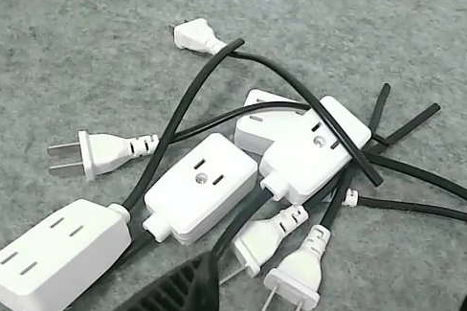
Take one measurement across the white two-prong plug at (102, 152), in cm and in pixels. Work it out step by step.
True size ≈ 2.0 cm
Endpoints: (101, 174), (103, 134)
Size in the image = sqrt((103 - 101)^2 + (174 - 134)^2) = 40 px
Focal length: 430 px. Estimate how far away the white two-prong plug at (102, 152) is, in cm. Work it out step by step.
Depth = focal length * true size / size in the image = 430 * 2.0 / 40 = 21.5 cm
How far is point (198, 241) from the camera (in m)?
0.204
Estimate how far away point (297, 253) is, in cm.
19.8
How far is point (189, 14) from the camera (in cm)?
30.3
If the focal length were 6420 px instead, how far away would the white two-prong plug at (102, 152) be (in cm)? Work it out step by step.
Depth = focal length * true size / size in the image = 6420 * 2.0 / 40 = 321.0 cm
